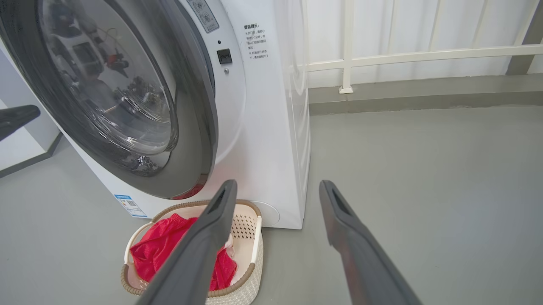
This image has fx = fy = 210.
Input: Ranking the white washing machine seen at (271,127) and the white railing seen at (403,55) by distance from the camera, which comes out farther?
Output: The white railing.
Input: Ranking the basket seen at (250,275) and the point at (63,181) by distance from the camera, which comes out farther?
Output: The point at (63,181).
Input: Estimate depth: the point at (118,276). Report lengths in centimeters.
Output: 60.5 centimeters.
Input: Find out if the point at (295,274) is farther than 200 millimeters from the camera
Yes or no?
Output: Yes.
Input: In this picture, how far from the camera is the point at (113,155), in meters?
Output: 0.487 meters.
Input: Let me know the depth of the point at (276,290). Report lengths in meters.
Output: 0.505 meters.
